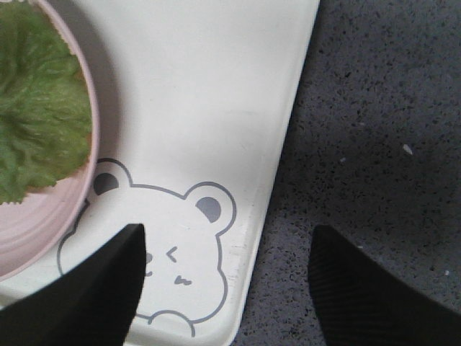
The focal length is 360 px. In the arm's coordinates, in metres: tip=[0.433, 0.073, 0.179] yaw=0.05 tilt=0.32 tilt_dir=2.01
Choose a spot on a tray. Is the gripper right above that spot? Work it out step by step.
Tray: pixel (196, 78)
Where the gripper would land: (248, 199)
Error right in the picture ≈ -0.034 m
Error up in the picture ≈ 0.074 m
Picture right, in the arm's axes = (cos(yaw), sin(yaw)) = (cos(0.05), sin(0.05)) = (0.999, 0.050)
Picture up, in the arm's axes = (-sin(yaw), cos(yaw)) = (-0.050, 0.999)
Move = error right × picture right + error up × picture up = -0.034 × (0.999, 0.050) + 0.074 × (-0.050, 0.999) = (-0.038, 0.072) m
Goal = tip + move = (0.433, 0.073) + (-0.038, 0.072) = (0.395, 0.145) m
Length of the move = √((-0.038)² + 0.072²) = 0.081 m
Lined up (within 0.02 m)? 0.081 ≥ 0.02, so no
